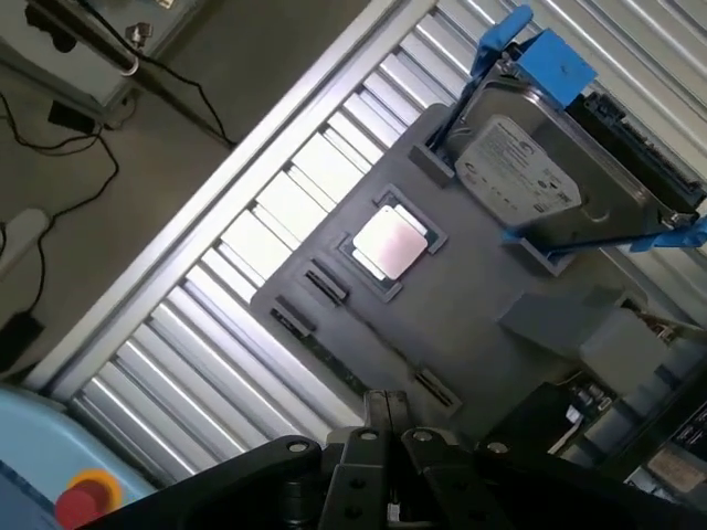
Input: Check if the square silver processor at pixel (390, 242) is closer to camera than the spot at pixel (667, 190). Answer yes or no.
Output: No
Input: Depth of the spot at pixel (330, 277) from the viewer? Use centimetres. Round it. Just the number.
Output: 32
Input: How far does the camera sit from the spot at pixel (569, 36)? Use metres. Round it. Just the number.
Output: 0.32
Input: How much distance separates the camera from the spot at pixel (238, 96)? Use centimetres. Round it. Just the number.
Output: 119
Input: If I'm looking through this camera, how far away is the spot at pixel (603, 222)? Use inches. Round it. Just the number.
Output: 8
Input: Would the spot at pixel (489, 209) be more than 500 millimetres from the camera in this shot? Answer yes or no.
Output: No
